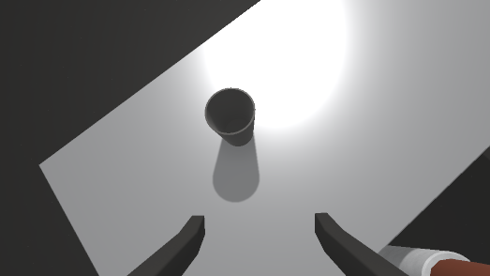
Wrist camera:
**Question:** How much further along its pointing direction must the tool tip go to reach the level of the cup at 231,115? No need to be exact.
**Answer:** approx. 41 centimeters

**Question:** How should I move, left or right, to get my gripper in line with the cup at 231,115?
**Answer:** left

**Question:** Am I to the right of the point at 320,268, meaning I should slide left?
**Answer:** no

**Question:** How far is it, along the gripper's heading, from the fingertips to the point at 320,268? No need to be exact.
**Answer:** approx. 30 centimeters

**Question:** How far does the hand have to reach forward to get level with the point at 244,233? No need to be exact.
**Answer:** approx. 33 centimeters

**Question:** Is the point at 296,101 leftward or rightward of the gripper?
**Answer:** right

